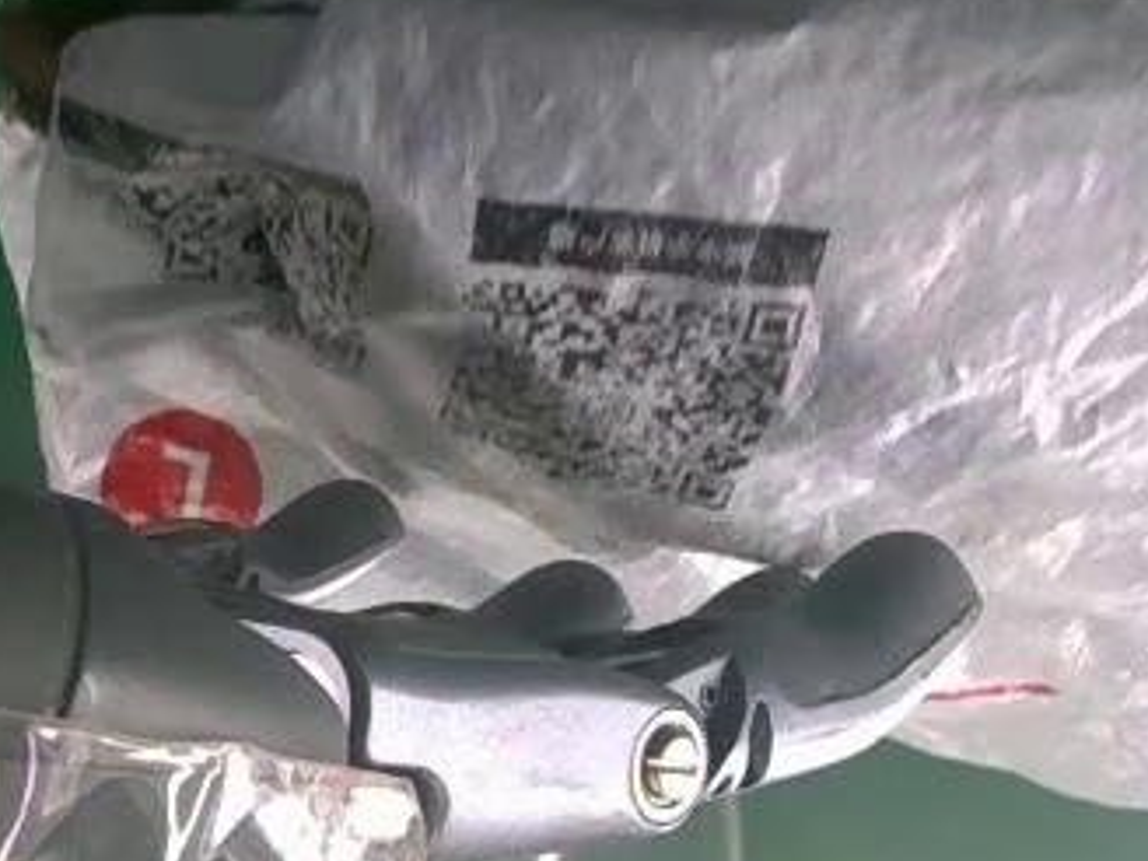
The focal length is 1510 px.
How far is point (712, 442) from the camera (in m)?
0.090
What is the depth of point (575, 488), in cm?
9.6
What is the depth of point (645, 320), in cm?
8.4
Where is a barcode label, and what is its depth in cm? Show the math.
Position in the image: (624, 365)
Opposite edges: (469, 321), (790, 375)
Span in the image = sqrt((790 - 469)^2 + (375 - 321)^2) = 326 px
True span ≈ 1.8 cm
Depth = focal length * true span / span in the image = 1510 * 1.8 / 326 = 8.3 cm
